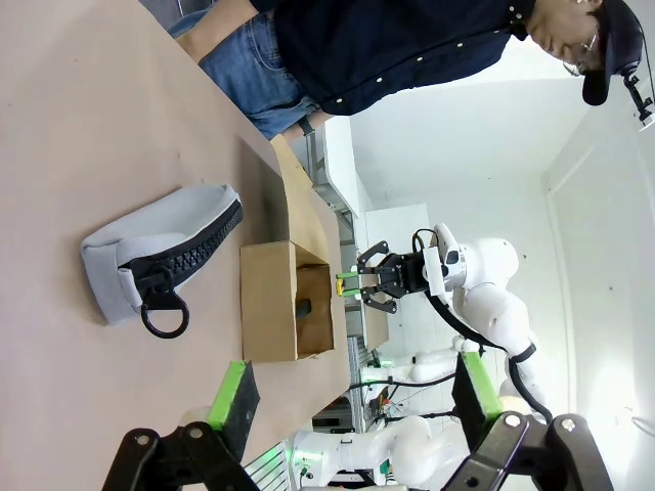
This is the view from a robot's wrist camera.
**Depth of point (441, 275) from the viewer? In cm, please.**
~58.8 cm

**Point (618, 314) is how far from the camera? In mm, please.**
~2086 mm

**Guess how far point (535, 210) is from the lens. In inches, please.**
~126.2 in

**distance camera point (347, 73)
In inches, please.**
~26.3 in

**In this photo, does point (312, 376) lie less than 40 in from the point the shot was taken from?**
Yep

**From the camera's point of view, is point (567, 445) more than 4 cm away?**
Yep

